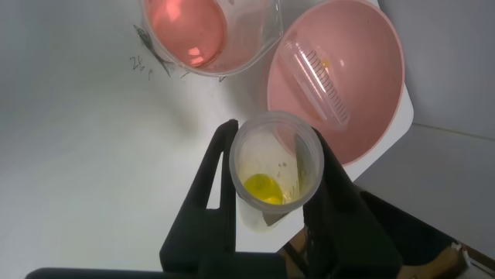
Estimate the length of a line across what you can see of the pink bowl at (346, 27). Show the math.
Actual size ≈ 13.5 cm
Edge pixels: (287, 31), (394, 112)
Apparent size = √((394 − 287)² + (112 − 31)²) = 134 px
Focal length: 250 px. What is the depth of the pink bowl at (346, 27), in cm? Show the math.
Distance from the camera = focal length × actual size / apparent size = 250 × 13.5 / 134 = 25.2 cm
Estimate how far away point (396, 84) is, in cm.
25.0
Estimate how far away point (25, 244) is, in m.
0.229
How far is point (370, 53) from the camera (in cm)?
25.5
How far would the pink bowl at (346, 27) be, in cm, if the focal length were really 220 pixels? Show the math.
Distance from the camera = focal length × actual size / apparent size = 220 × 13.5 / 134 = 22.2 cm
